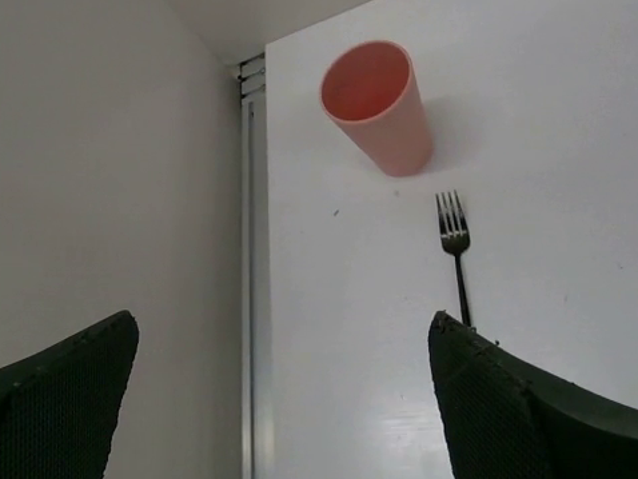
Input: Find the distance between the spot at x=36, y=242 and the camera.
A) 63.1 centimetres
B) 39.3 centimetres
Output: B
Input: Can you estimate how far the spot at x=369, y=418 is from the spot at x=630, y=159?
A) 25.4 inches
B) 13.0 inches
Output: B
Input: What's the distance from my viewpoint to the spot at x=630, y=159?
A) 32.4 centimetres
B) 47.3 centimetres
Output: B
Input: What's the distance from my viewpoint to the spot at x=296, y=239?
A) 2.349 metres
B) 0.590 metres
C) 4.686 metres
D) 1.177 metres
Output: B
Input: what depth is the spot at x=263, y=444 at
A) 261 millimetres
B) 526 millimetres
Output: B
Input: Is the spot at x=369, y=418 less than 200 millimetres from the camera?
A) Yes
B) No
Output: B
